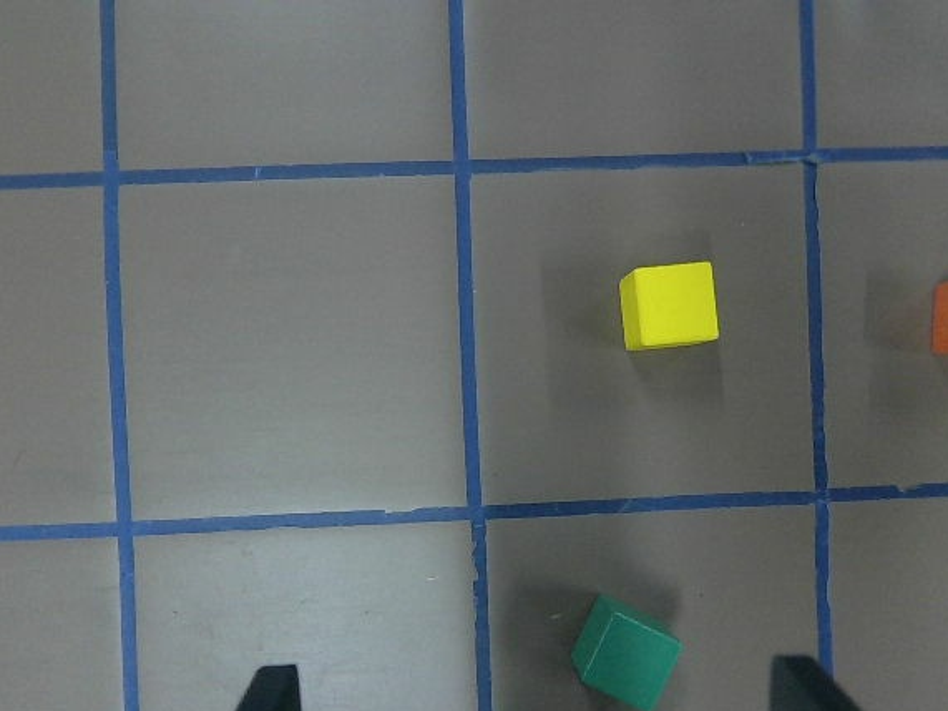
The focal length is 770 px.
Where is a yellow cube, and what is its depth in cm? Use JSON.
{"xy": [666, 299], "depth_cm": 48.4}
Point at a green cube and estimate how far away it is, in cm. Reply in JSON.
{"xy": [625, 652], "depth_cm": 48.1}
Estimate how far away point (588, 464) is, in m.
0.533
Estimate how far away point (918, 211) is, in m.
0.541
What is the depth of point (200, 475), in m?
0.524
